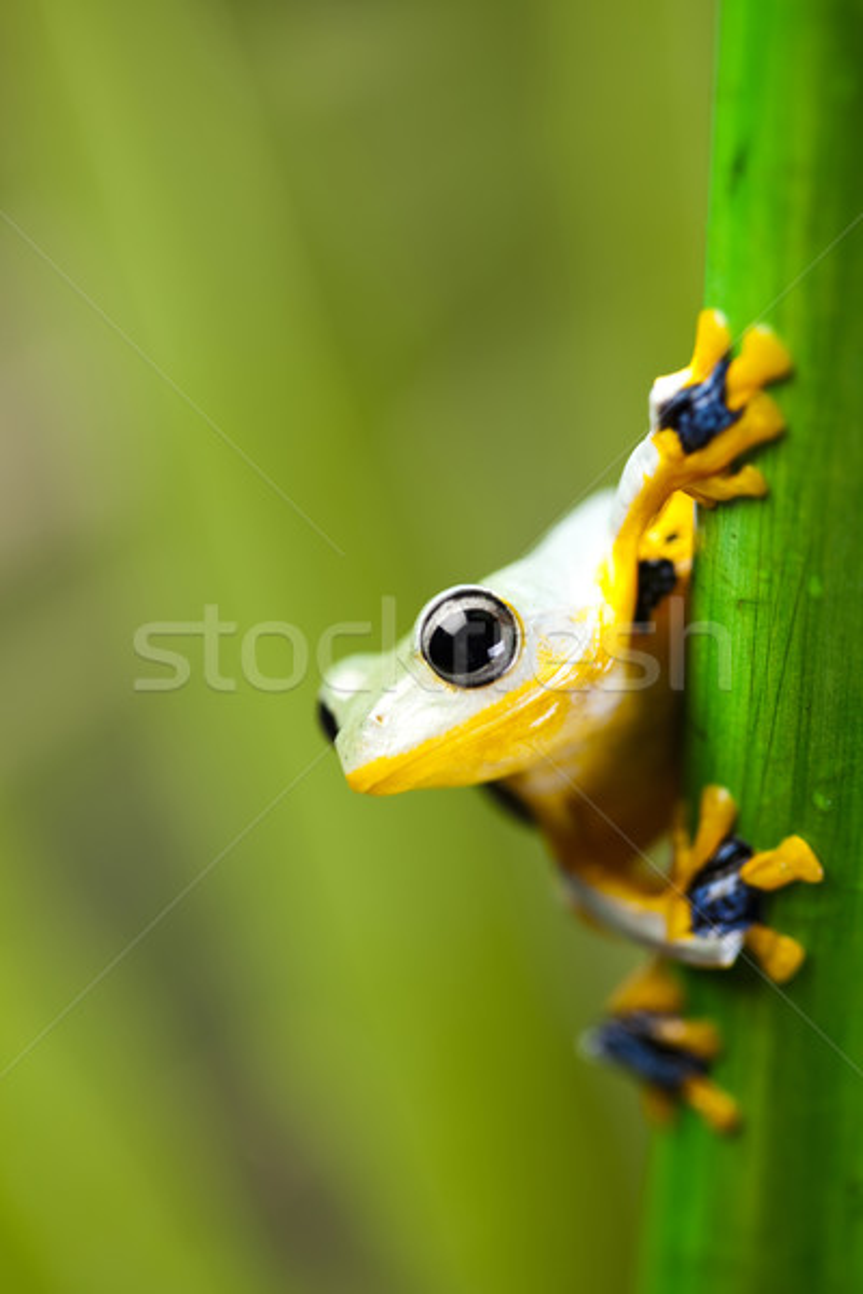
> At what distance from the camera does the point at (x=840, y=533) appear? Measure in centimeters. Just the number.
12.6
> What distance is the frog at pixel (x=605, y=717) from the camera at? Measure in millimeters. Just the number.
170
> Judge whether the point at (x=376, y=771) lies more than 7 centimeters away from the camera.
yes
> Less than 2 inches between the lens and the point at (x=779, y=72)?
no
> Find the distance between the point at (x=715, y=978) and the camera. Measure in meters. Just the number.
0.155
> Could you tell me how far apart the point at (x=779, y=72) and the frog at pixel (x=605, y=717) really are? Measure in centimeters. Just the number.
6.6
